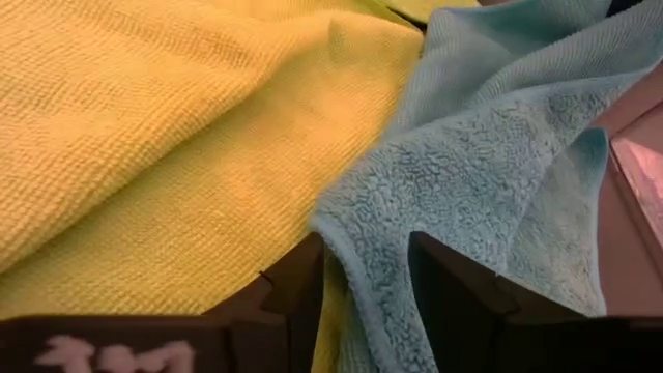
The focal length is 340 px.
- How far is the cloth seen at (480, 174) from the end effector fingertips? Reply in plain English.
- About 57 millimetres straight-line.
